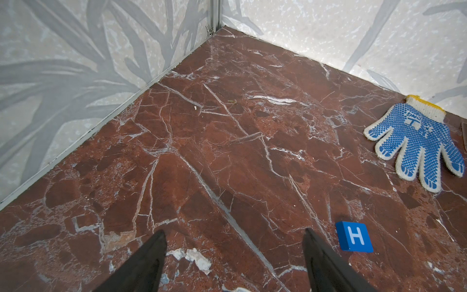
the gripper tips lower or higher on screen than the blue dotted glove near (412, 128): Lower.
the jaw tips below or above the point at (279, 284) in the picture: Above.
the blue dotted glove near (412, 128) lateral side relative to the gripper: Right.
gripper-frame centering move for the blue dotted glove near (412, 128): Right 35.1 cm and down 2.6 cm.
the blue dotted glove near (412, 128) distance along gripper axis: 23.0 cm.
